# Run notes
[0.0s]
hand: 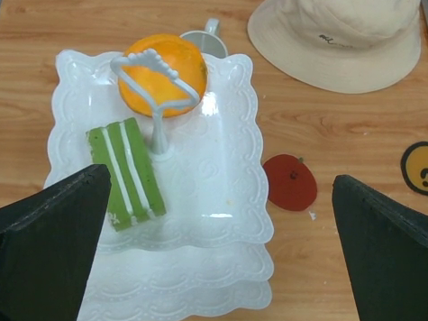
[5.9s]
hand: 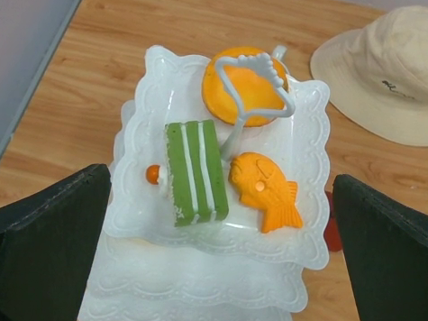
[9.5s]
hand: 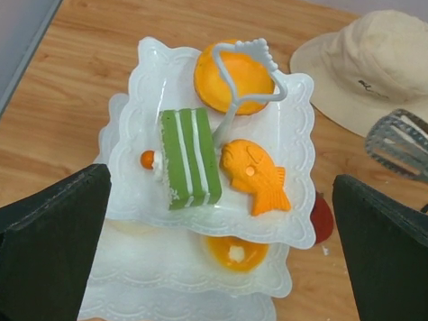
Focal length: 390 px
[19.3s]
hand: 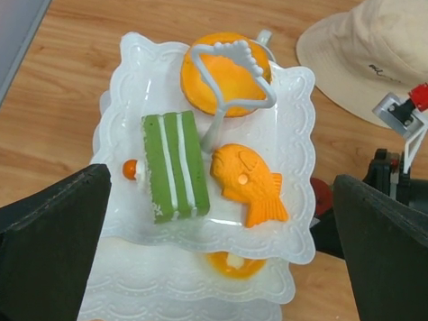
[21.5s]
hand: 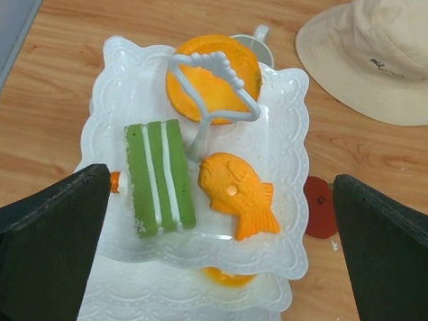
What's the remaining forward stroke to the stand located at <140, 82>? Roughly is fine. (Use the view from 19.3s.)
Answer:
0.12 metres.
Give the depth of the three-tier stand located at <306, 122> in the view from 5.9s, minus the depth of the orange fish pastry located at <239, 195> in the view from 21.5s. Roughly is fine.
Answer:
0.06 metres.
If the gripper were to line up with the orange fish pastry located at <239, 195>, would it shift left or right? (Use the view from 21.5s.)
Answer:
Right.
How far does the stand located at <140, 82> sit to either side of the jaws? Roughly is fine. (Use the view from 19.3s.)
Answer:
0.06 metres to the left.
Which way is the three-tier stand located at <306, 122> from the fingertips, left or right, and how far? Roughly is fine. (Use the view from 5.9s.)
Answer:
0.06 metres to the right.
